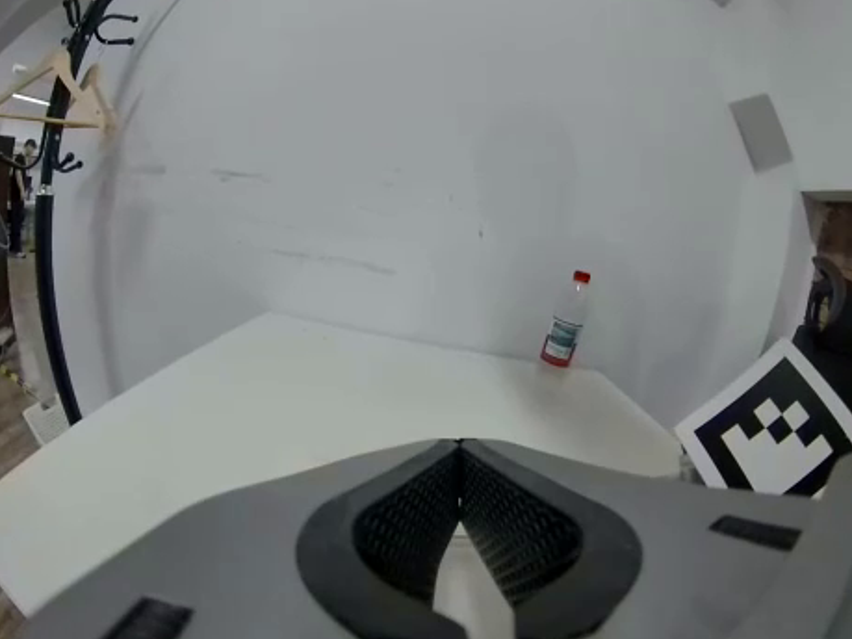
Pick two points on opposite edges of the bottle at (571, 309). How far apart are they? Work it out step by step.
Physical size ≈ 19.9 cm
Edges: (553, 365), (584, 271)
Size in pixels = √((584 − 553)² + (365 − 271)²) = 99 px
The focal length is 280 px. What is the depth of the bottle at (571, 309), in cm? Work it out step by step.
Depth = focal length × physical size / size in pixels = 280 × 19.9 / 99 = 56.3 cm
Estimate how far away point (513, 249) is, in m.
0.610
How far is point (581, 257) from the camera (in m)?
0.628
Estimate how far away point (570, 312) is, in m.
0.534
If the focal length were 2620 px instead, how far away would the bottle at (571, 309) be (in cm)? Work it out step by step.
Depth = focal length × physical size / size in pixels = 2620 × 19.9 / 99 = 526.6 cm
